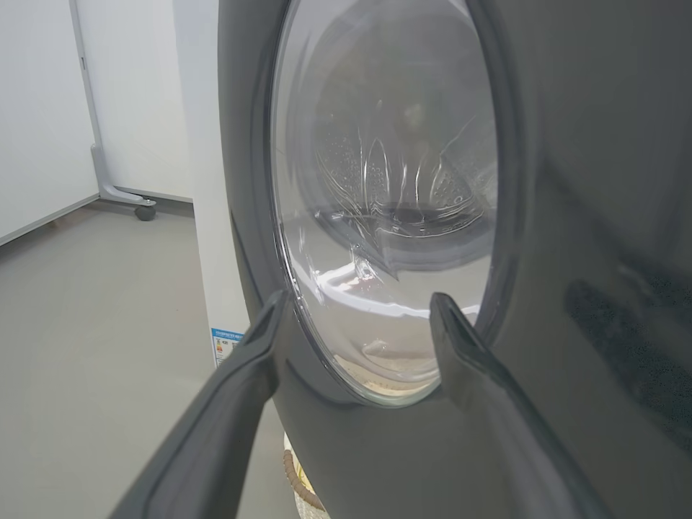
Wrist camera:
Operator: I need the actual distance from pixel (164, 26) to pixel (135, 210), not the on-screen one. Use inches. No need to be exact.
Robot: 24 in
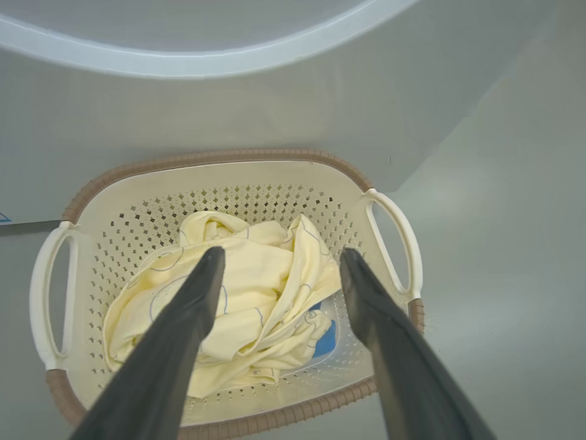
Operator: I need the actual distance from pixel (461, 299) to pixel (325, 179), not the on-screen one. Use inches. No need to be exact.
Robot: 11 in
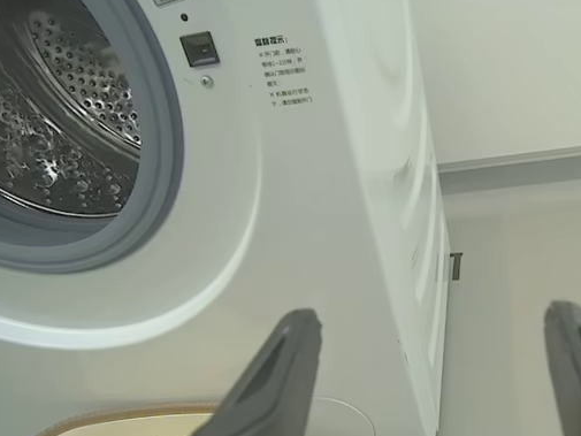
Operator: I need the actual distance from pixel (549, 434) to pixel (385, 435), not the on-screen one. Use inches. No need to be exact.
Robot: 8 in
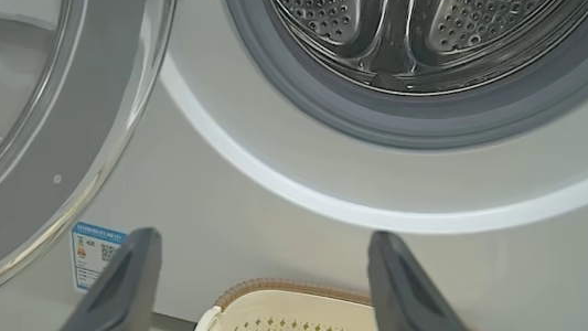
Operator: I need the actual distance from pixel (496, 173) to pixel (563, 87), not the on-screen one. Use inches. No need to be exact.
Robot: 3 in
